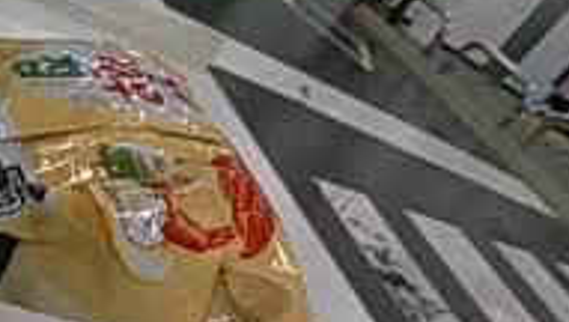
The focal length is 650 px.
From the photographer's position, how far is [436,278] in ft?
10.000

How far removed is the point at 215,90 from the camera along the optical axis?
76.0cm

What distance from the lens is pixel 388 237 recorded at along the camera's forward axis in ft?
10.091

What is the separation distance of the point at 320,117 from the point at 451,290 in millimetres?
1355

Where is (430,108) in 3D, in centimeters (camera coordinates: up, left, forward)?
(50.6, -143.5, 676.8)

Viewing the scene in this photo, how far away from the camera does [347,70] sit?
18.353ft

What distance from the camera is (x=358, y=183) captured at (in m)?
3.412

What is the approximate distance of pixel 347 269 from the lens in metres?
2.509

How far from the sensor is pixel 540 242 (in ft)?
16.425

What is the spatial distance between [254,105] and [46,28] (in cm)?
273.7

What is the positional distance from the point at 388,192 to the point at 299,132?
0.606 metres

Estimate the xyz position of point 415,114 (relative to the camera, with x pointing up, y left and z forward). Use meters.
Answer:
(0.394, -1.134, 5.948)

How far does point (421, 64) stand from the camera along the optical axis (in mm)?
8211

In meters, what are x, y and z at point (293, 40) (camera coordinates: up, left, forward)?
(0.948, -0.051, 5.279)

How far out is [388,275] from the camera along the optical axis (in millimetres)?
2714
